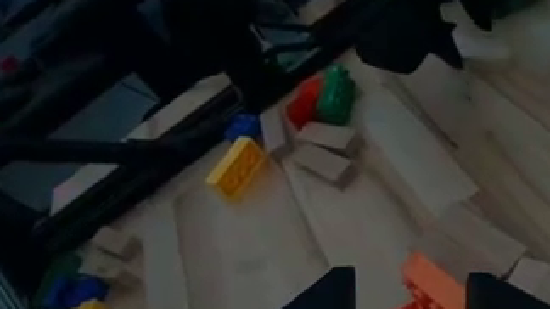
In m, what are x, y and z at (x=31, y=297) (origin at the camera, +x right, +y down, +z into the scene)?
(-0.287, 0.173, 0.698)

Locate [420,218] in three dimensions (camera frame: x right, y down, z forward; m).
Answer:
(0.118, 0.051, 0.431)

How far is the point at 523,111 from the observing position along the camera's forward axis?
0.442 metres

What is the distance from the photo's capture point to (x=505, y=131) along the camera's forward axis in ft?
1.437

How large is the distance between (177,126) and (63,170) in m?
0.255

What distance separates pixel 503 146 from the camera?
428 millimetres

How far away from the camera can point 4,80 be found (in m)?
1.122

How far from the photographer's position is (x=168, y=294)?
1.831 feet

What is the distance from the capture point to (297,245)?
0.495 meters

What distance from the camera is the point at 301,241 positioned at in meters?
0.495

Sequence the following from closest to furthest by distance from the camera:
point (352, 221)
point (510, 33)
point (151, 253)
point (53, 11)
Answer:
1. point (352, 221)
2. point (510, 33)
3. point (151, 253)
4. point (53, 11)

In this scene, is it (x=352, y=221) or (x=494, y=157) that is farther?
(x=352, y=221)

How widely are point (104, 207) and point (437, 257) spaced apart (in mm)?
471

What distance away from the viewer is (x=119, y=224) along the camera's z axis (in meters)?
0.712

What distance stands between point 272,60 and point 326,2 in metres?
0.140

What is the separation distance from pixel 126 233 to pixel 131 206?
0.170 feet

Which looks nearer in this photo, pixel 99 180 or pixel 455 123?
pixel 455 123

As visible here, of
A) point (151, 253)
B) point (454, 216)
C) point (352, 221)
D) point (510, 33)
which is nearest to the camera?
point (454, 216)

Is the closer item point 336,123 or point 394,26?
point 394,26

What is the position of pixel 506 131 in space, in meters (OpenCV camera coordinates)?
(0.193, -0.020, 0.437)

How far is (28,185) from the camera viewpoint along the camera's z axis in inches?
34.41

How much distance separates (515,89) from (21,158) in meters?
0.533

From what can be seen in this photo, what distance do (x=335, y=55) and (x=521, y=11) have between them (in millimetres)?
227
